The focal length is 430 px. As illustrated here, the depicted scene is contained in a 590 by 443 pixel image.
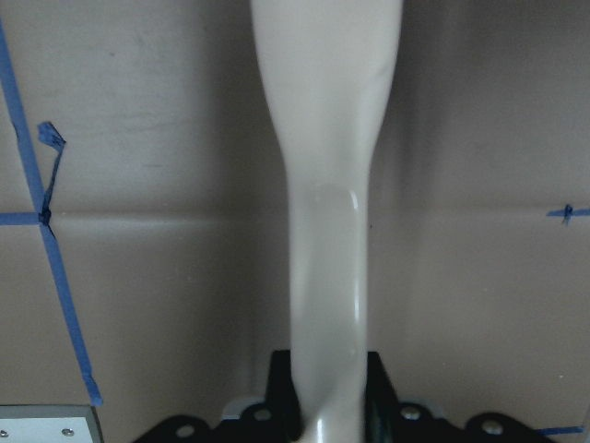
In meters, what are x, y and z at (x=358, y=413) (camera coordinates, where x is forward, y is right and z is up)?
(0.143, 0.020, -0.064)

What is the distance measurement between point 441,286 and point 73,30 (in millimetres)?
318

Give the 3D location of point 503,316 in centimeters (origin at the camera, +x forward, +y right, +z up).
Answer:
(36.5, 17.6, -7.9)

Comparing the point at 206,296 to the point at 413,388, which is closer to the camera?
the point at 206,296

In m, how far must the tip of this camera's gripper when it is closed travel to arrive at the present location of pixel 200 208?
0.19

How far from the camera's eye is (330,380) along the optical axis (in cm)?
14.1

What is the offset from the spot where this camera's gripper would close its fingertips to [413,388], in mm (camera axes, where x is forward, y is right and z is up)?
(239, 96, -96)

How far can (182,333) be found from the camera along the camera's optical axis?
1.194 ft

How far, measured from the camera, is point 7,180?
0.986 ft

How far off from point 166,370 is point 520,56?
0.37 m

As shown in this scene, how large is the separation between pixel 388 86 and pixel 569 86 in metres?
0.20

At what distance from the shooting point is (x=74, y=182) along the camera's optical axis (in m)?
0.30

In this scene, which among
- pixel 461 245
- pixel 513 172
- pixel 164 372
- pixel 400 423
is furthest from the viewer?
pixel 164 372

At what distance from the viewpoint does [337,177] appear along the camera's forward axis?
146 millimetres

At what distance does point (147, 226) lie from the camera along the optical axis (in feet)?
1.05

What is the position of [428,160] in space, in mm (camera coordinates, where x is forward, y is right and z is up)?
(302, 92, 45)

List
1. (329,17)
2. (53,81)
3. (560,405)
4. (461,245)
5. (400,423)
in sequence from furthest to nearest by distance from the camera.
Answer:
(560,405)
(461,245)
(53,81)
(329,17)
(400,423)

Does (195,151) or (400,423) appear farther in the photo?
(195,151)

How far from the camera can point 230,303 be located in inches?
13.83

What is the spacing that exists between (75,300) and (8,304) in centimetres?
5.5

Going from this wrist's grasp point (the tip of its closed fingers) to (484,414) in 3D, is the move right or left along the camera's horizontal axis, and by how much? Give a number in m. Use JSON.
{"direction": "right", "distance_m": 0.036}

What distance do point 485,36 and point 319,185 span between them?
0.19 m

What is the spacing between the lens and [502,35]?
0.27 m

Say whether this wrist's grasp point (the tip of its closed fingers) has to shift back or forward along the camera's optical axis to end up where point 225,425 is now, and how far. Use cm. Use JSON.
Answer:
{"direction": "back", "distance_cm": 4.9}

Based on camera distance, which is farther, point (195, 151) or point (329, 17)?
point (195, 151)

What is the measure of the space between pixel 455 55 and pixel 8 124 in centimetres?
29.6

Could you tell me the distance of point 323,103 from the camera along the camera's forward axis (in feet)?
0.47
